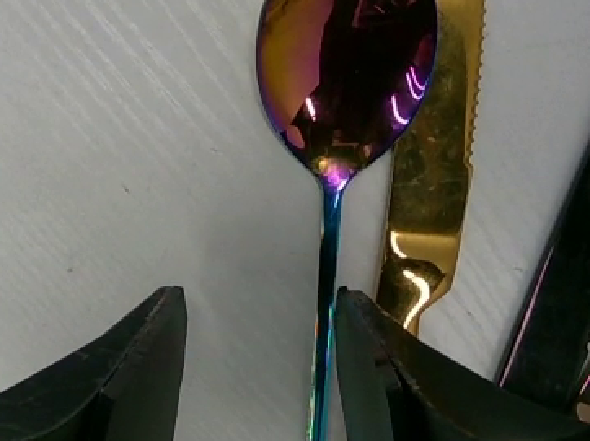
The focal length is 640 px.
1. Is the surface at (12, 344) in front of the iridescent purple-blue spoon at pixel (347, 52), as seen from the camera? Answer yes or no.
No.
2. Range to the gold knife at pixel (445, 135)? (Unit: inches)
Roughly 6.0 inches.
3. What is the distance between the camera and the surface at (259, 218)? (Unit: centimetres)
Roughly 16.0 centimetres.
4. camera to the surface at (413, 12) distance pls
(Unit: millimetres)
Roughly 141 millimetres.
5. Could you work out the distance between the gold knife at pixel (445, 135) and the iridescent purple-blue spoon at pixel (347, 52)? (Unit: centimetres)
Roughly 3.1 centimetres.
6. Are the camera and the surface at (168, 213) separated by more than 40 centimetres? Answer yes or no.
No.
